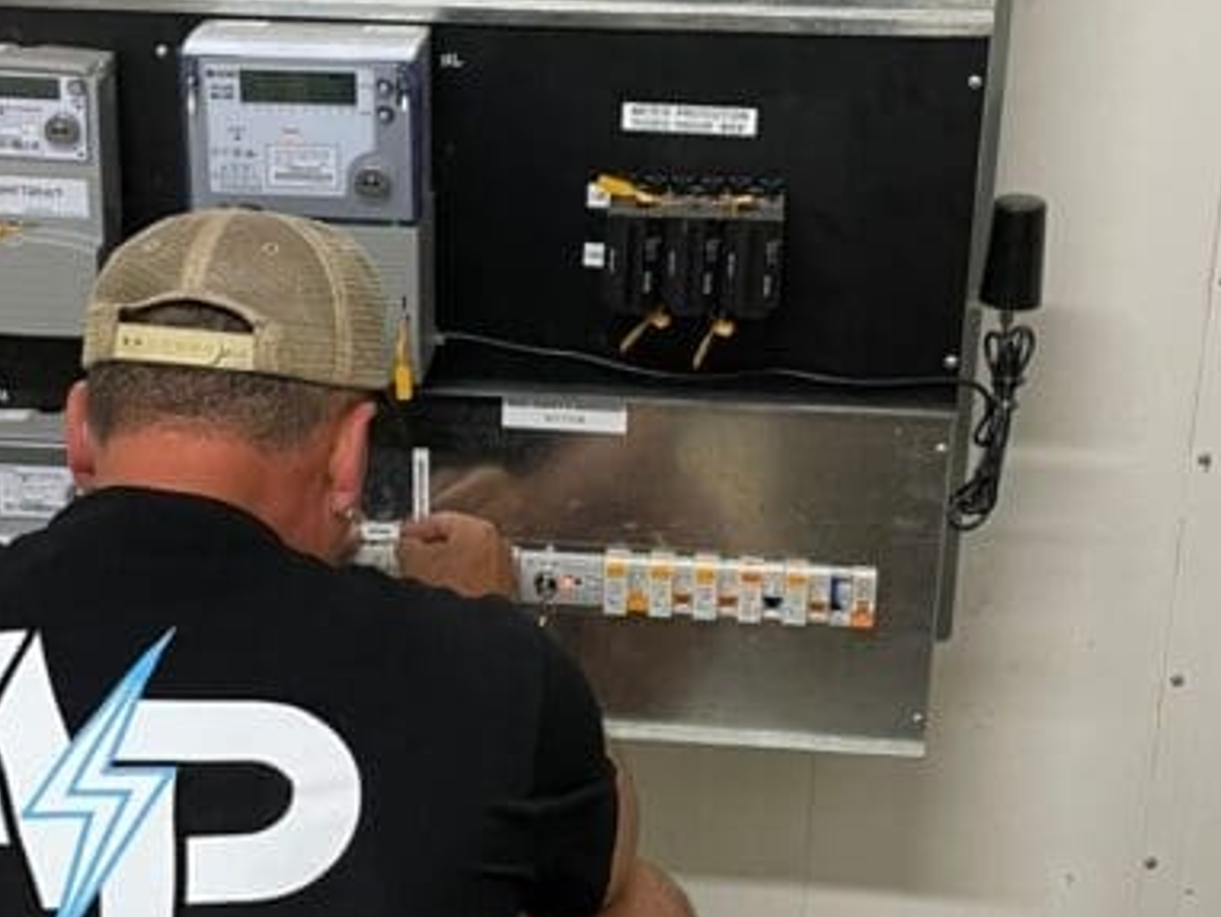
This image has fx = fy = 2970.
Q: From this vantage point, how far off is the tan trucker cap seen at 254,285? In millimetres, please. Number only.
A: 1755
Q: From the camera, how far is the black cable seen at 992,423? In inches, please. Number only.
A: 88.4
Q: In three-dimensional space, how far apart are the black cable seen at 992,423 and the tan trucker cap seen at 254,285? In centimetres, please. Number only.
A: 72.5
